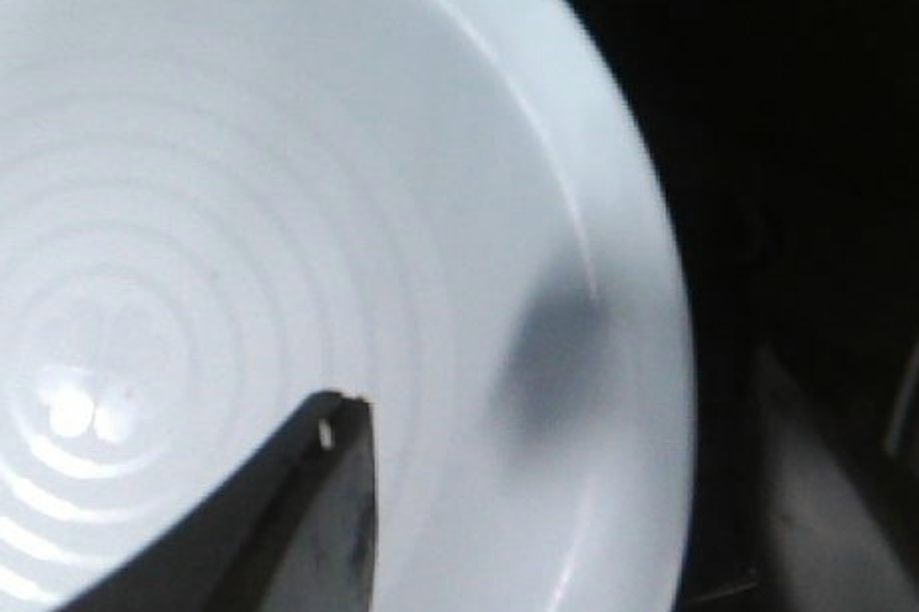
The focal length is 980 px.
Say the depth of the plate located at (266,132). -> 0.150 m
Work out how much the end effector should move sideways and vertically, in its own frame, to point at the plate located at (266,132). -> Left 0.044 m, up 0.026 m
